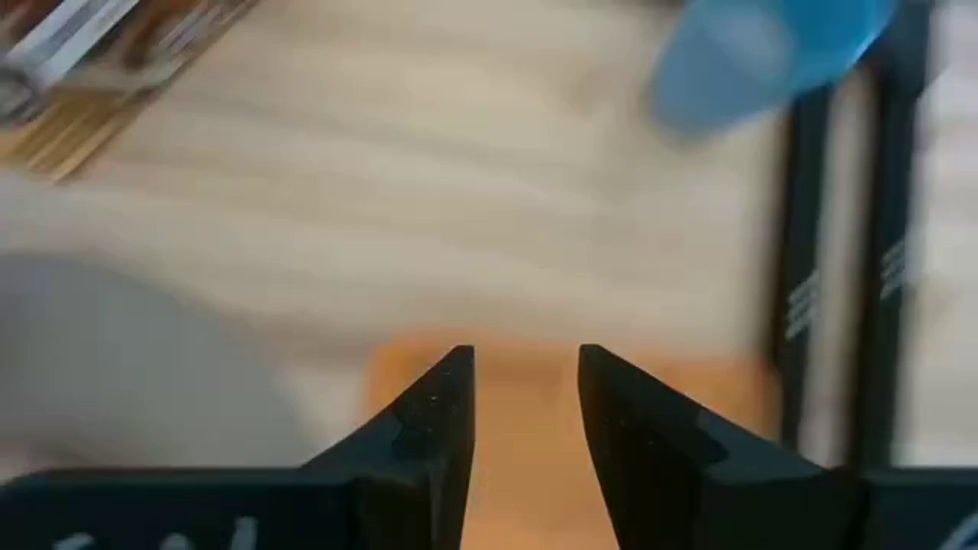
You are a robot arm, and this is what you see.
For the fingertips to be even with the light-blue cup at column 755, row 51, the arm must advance 6.7 inches.
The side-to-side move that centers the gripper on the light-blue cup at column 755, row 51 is 4.9 inches to the right.
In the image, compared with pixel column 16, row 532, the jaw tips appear higher.
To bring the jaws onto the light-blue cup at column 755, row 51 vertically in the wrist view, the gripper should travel 3.0 inches up.
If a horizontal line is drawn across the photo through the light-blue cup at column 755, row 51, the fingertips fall below it.
